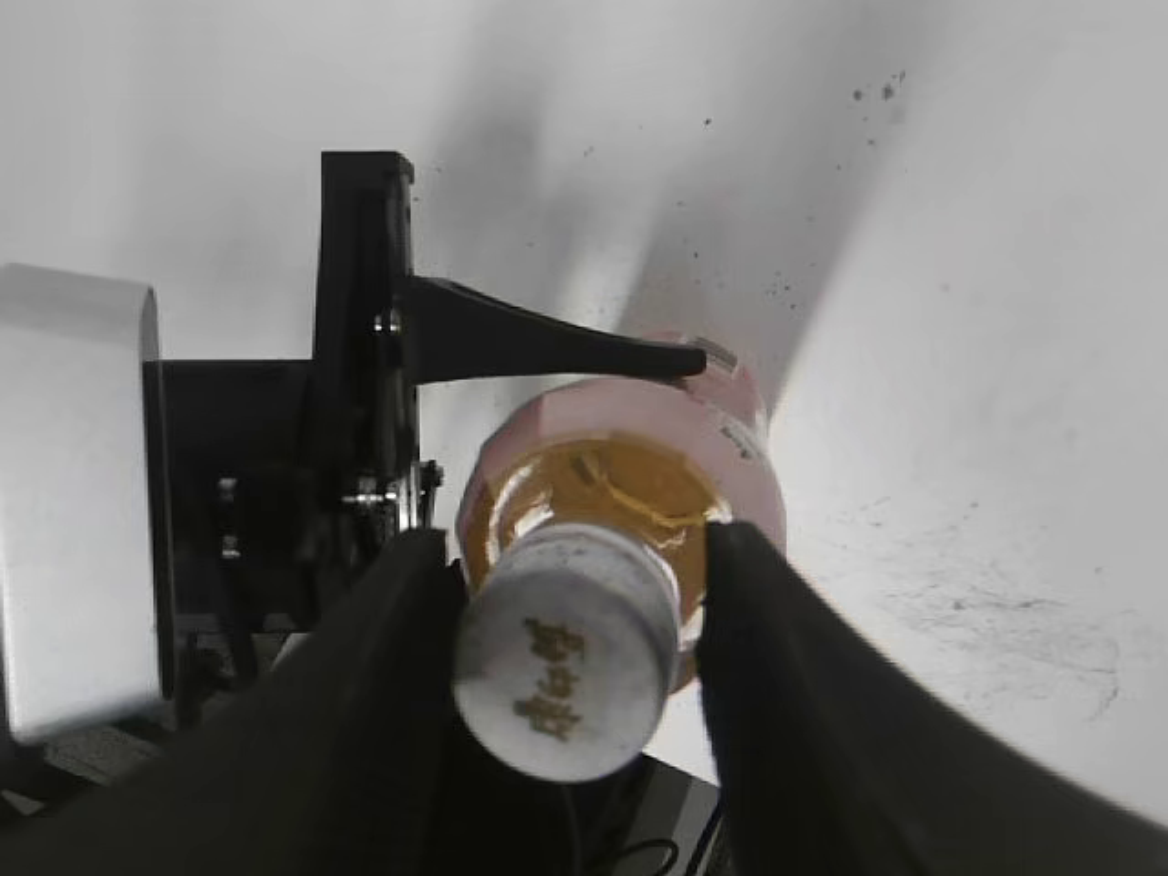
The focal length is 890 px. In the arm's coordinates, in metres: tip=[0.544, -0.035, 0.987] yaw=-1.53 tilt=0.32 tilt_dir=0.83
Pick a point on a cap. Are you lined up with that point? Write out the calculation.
Cap: at (564, 668)
Going straight down, the gripper lands at: (579, 591)
Offset right in the image ≈ 0.001 m
Offset up in the image ≈ -0.006 m
Image right, in the arm's axes = (cos(yaw), sin(yaw)) = (cos(-1.53), sin(-1.53)) = (0.041, -0.999)
Image up, in the arm's axes = (-sin(yaw), cos(yaw)) = (0.999, 0.041)
Move = offset right * image right + offset up * image up = 0.001 * (0.041, -0.999) + (-0.006) * (0.999, 0.041) = (-0.006, -0.001) m
Target = tip + move = (0.544, -0.035) + (-0.006, -0.001) = (0.538, -0.036) m
Length of the move = sqrt((-0.006)^2 + (-0.001)^2) = 0.006 m
Lined up (within 0.02 m)? 0.006 < 0.02, so yes
